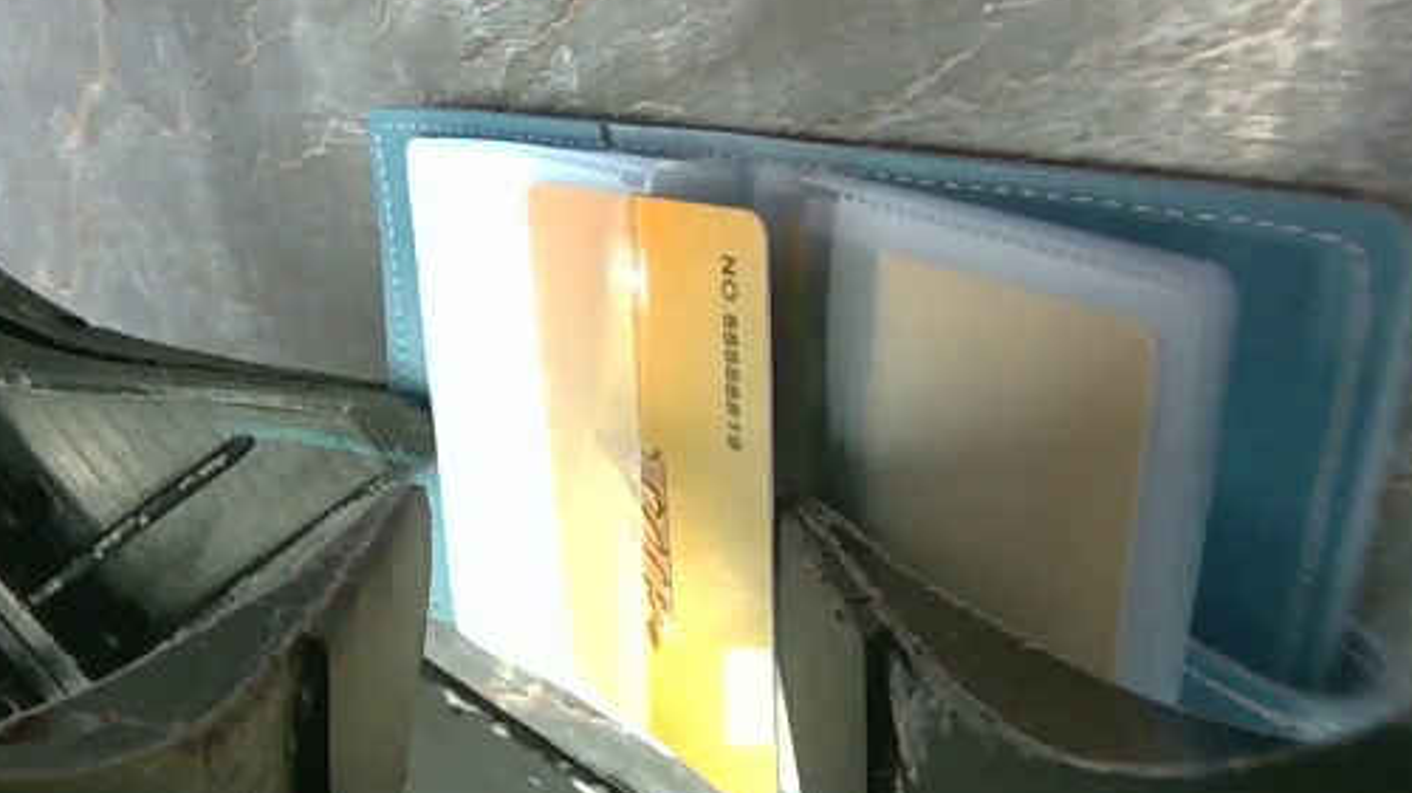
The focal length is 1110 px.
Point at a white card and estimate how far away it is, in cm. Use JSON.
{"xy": [467, 385], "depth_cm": 19.2}
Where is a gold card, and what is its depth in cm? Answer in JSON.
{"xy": [690, 441], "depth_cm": 15.0}
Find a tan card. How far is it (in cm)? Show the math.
Position in the image: (986, 441)
Endpoints: (854, 423), (1139, 503)
Apparent span = sqrt((1139 - 854)**2 + (503 - 423)**2) = 296 px
Physical span ~ 3.5 cm
Depth = focal length * physical span / apparent span = 1110 * 3.5 / 296 = 13.1 cm
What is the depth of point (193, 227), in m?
0.297
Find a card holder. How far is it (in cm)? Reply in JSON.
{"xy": [1294, 413], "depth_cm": 10.8}
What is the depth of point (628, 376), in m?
0.157
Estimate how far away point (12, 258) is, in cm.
44.6
